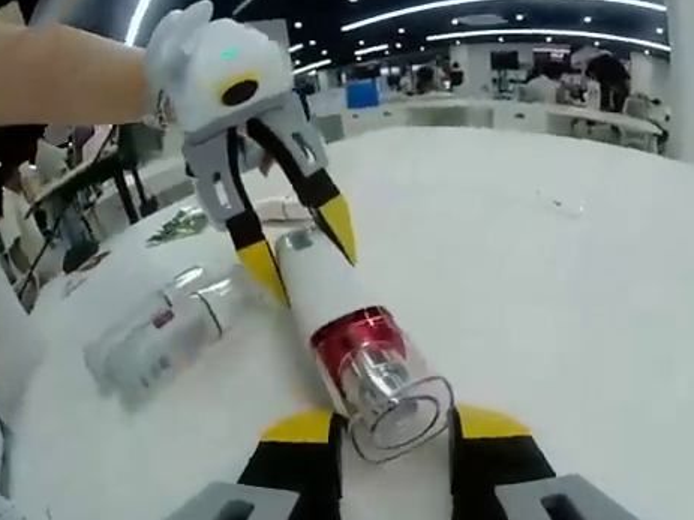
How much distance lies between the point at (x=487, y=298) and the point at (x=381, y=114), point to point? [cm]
275.8
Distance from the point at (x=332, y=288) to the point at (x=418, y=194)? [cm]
30.2
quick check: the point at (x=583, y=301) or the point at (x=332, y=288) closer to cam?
point at (x=332, y=288)
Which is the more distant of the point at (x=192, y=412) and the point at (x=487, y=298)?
point at (x=487, y=298)
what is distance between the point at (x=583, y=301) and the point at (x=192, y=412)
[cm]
26.9
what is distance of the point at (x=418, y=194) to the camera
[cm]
41.3
